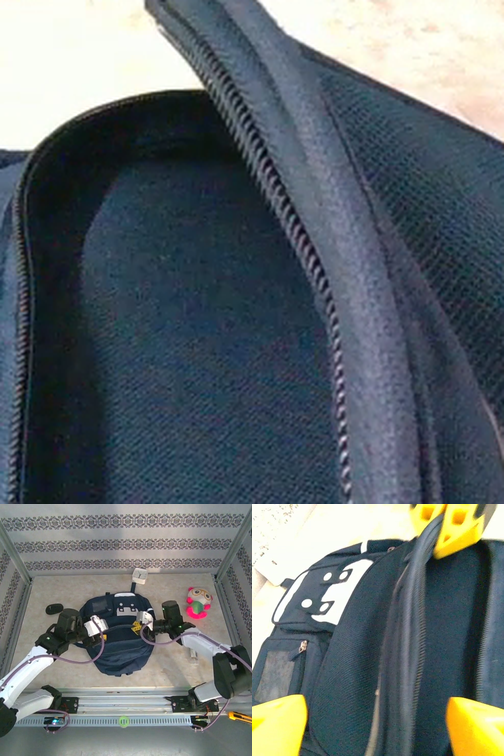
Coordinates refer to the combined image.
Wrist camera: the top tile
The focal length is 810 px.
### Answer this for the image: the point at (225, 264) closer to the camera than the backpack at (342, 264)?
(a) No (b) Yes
a

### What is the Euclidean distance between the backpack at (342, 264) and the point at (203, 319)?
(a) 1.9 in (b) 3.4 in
b

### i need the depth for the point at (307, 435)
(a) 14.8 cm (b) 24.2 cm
a

